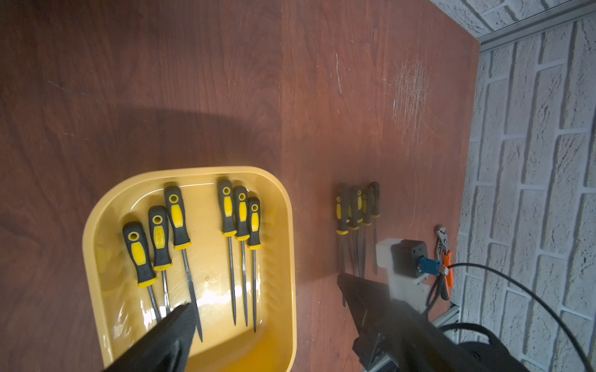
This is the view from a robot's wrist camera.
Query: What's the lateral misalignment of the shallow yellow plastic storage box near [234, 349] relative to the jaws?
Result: Probably 7.6 centimeters left.
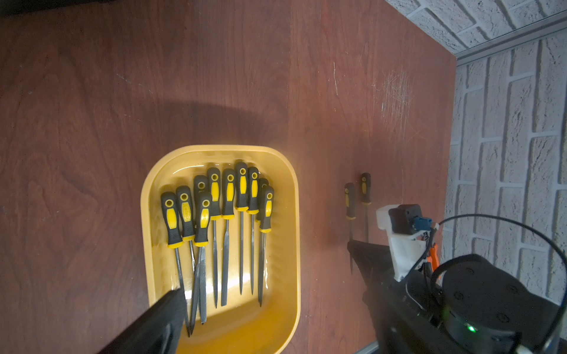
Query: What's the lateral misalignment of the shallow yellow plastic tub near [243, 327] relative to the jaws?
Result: Probably 5.1 centimeters left.
